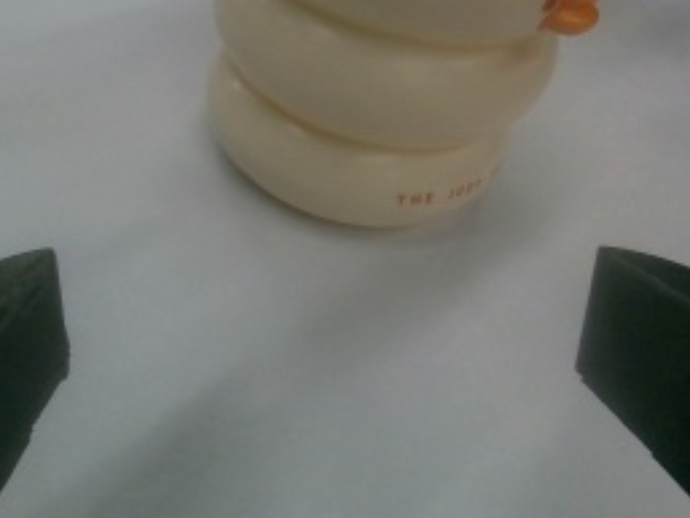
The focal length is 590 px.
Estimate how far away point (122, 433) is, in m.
0.136
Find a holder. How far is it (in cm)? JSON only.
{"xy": [387, 63], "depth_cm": 14.1}
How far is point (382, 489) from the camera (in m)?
0.137
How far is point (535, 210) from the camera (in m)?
0.209
